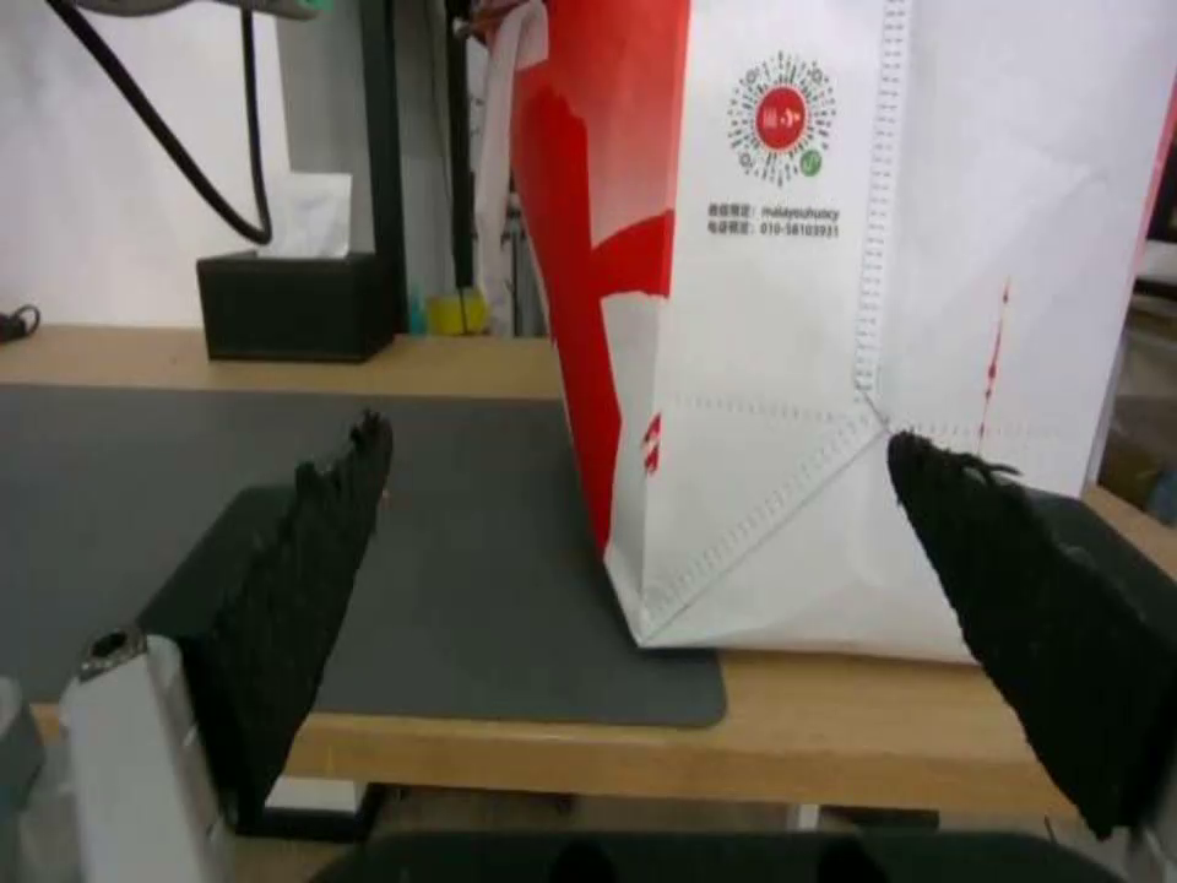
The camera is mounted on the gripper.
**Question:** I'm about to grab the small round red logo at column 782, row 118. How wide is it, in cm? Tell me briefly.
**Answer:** Just about 2.2cm.

